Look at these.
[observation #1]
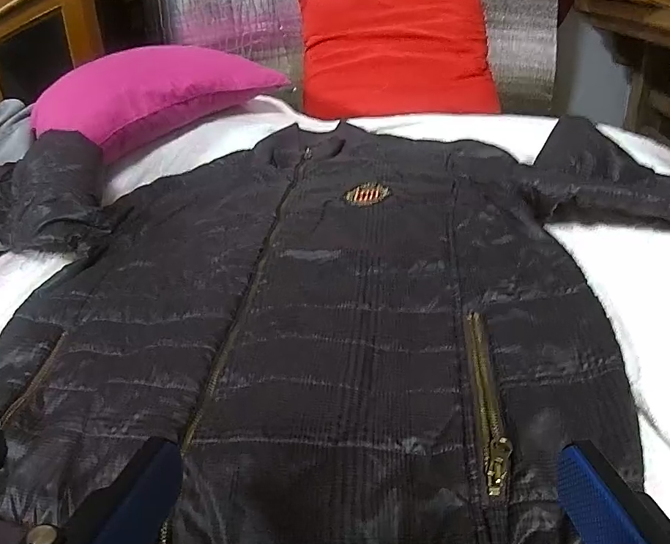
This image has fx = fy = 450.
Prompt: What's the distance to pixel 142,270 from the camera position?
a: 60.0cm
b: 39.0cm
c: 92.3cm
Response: b

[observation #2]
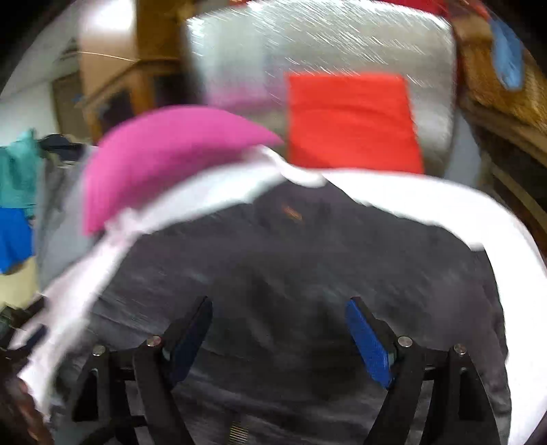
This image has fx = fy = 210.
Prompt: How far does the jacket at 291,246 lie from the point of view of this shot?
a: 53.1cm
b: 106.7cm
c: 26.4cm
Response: c

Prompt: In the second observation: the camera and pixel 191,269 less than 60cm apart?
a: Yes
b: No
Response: a

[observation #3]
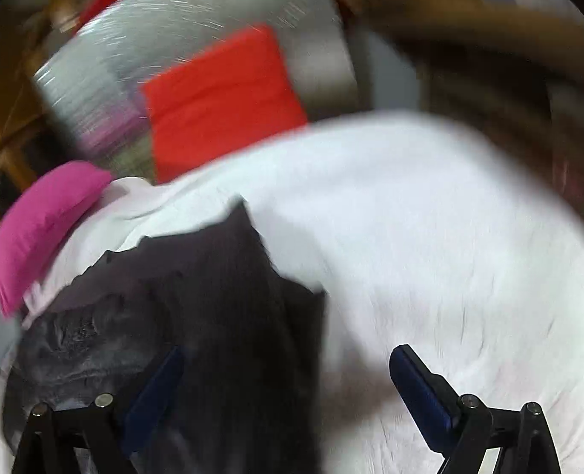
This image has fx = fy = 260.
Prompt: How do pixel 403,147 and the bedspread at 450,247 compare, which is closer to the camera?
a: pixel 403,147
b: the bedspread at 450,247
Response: b

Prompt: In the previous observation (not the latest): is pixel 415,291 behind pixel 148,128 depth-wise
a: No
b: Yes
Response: a

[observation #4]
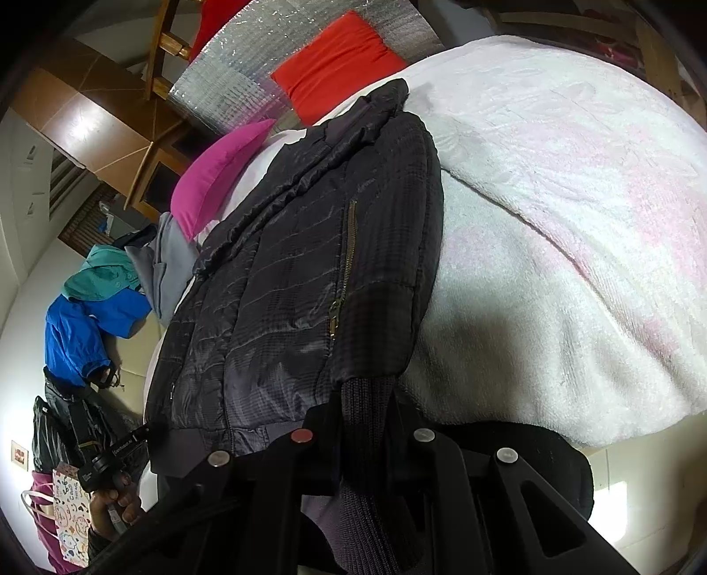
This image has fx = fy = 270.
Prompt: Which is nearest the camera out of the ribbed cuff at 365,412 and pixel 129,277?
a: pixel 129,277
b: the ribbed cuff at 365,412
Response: b

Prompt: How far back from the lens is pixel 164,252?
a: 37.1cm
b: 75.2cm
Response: b

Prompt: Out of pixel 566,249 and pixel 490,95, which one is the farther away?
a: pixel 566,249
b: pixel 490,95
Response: b

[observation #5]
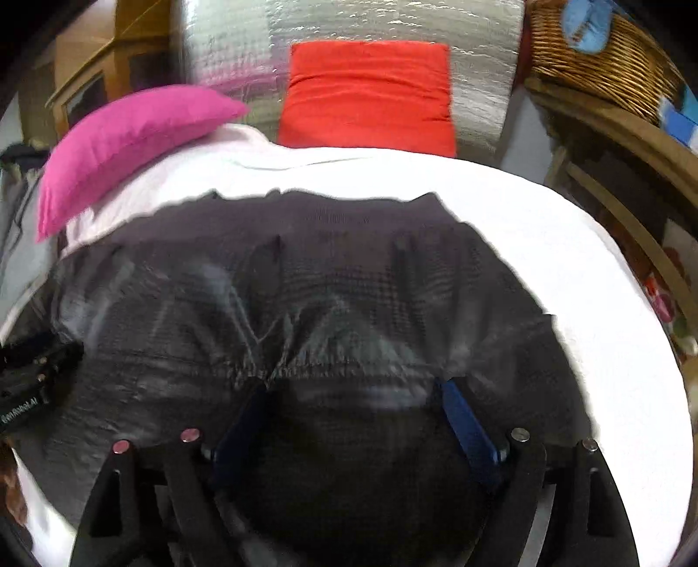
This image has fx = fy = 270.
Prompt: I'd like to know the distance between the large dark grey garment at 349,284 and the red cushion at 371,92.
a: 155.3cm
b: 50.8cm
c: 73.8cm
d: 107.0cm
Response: b

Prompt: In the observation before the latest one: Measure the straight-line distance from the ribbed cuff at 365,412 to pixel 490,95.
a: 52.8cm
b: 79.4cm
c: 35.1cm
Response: c

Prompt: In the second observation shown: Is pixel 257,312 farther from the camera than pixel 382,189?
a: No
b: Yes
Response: a

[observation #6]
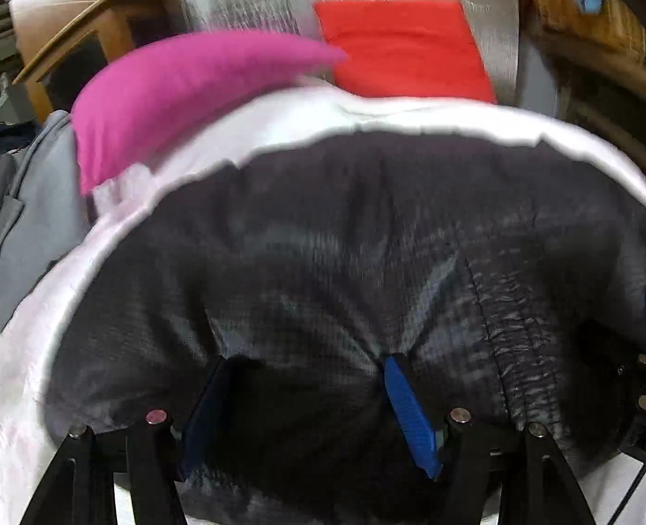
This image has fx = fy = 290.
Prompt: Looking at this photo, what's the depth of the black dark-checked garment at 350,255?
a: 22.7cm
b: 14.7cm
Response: b

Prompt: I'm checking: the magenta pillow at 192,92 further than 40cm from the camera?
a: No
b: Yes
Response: a

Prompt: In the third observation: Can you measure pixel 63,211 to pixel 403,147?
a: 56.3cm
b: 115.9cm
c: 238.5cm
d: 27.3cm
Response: a

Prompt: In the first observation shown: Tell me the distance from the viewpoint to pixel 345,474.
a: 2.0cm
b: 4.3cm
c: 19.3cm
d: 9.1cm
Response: c

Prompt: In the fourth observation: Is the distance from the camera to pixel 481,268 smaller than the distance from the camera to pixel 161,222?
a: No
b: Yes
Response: b

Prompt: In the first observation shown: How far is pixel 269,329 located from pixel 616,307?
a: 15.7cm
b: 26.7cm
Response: b

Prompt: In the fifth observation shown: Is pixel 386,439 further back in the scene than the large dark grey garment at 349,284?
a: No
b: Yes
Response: a

